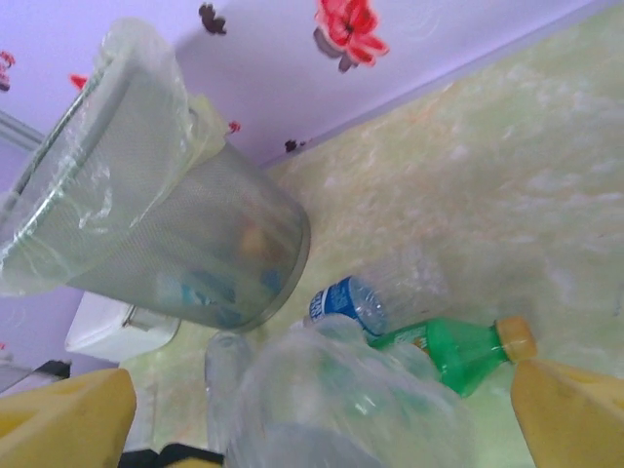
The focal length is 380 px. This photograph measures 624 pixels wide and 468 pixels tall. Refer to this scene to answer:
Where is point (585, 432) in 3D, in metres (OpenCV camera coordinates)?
(0.049, 0.036, 0.069)

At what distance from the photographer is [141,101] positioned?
31.5 centimetres

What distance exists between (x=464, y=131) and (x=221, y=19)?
333mm

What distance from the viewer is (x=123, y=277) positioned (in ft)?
1.223

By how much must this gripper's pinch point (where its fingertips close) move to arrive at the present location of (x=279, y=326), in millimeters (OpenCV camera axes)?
(-46, 77, 379)

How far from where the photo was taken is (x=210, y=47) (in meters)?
0.517

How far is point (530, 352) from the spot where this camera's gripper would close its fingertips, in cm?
21.8

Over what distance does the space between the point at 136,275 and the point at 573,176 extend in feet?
1.358

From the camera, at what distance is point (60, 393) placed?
0.255ft

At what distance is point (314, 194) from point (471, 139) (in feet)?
0.731

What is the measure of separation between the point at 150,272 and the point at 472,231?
0.318 meters

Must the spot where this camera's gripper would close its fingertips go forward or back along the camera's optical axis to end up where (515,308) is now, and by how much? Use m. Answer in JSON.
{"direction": "forward", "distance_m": 0.214}

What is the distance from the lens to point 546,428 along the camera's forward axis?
8.0cm

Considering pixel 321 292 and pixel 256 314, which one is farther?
pixel 256 314

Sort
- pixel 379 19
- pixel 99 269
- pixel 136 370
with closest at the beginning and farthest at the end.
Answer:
pixel 99 269 < pixel 379 19 < pixel 136 370

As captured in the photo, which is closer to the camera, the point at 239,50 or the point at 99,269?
the point at 99,269

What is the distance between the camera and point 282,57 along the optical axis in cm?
51.7

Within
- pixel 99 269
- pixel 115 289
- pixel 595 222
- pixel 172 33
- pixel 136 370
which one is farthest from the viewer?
pixel 136 370

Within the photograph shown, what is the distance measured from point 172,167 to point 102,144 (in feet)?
0.198

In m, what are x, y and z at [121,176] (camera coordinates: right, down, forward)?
(-0.154, -0.046, 0.300)

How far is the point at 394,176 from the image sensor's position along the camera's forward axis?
46.0 centimetres

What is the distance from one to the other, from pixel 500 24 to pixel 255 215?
0.365 metres

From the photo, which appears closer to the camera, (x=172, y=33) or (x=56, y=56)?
(x=172, y=33)

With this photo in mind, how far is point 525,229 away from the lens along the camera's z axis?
0.331 m

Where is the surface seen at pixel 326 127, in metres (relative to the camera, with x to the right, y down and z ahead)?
(0.019, -0.175, 0.617)

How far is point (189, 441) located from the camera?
1.573ft

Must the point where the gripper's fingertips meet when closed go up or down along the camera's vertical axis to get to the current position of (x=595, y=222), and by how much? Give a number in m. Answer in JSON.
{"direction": "up", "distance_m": 0.046}
